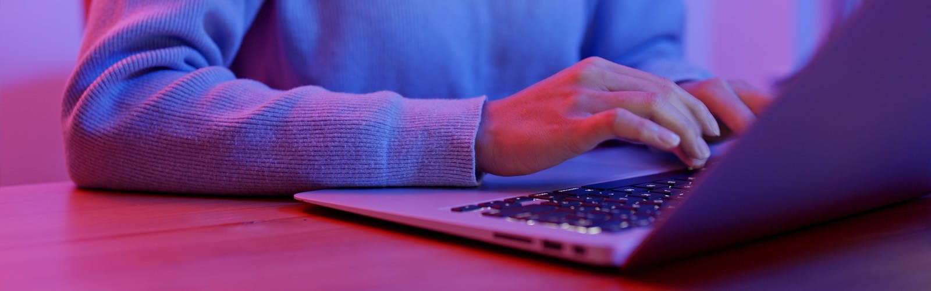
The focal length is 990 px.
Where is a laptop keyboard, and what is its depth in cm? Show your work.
Location: (594, 204)
Edges: (452, 210), (687, 193)
Size in the image = √((687 - 452)² + (210 - 193)²) = 236 px
Physical size ≈ 17.0 cm
Depth = focal length · physical size / size in the image = 990 · 17.0 / 236 = 71.3 cm
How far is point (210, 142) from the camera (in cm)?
95.0
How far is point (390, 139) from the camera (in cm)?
91.6
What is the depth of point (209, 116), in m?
0.955
